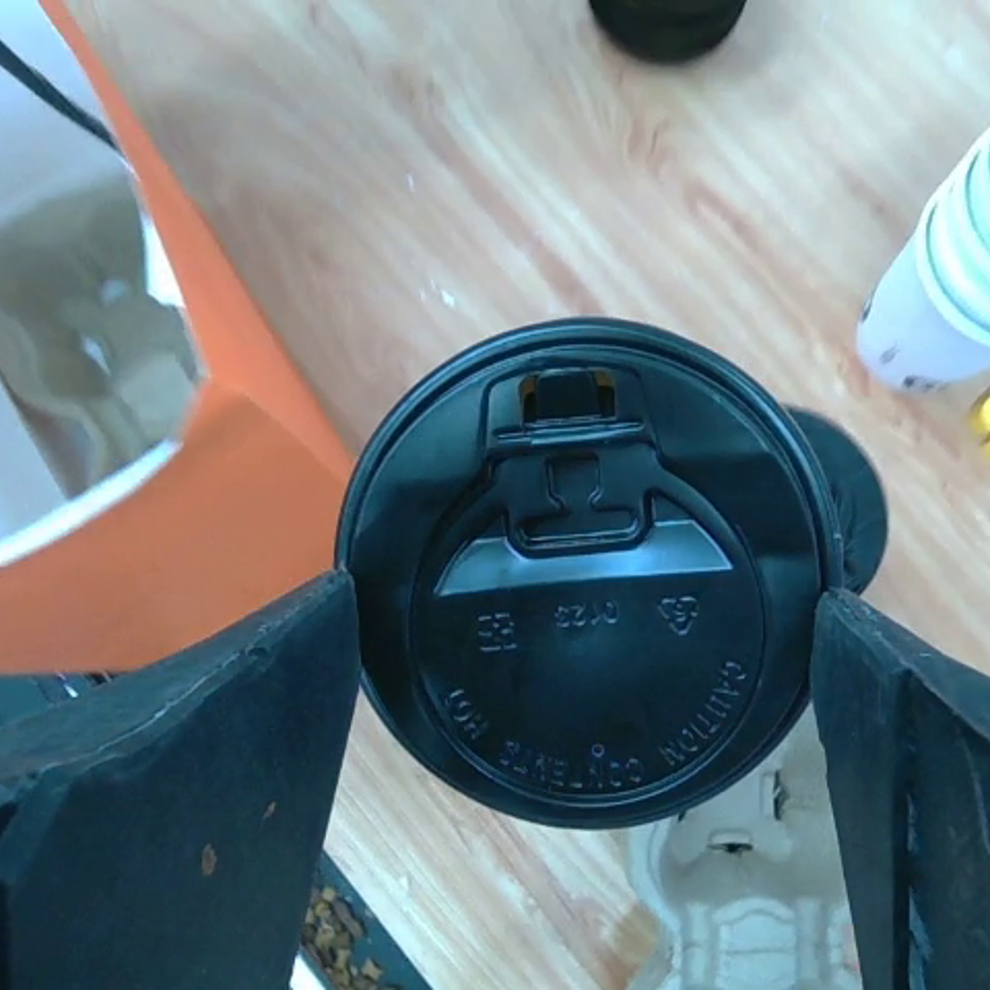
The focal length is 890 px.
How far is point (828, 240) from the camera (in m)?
0.50
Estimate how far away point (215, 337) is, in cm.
19.7
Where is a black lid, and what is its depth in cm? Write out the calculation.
Position in the image: (588, 535)
Endpoints: (540, 327), (648, 820)
Span in pixels = √((648 − 540)² + (820 − 327)²) = 505 px
Physical span ≈ 8.3 cm
Distance from the camera = focal length × physical span / span in pixels = 890 × 8.3 / 505 = 14.6 cm
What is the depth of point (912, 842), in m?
0.10
